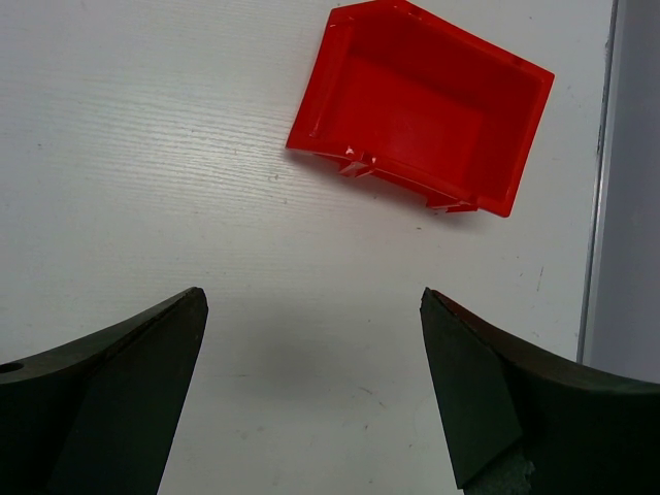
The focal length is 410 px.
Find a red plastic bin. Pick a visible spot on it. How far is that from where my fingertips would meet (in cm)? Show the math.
Where the fingertips would meet: at (313, 298), depth ≈ 14.9 cm
Red plastic bin: at (414, 102), depth ≈ 37.2 cm
Ahead = object depth - fingertip depth = 37.2 - 14.9 = 22.3 cm
Right of the fingertips ≈ 8.4 cm
Down from the fingertips ≈ -15.6 cm
Distance = √(ahead² + right² + down²) = √(22.3² + 8.4² + (-15.6)²) = 28.5 cm
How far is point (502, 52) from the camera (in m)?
0.303
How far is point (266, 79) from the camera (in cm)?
34.6
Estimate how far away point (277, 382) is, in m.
0.366
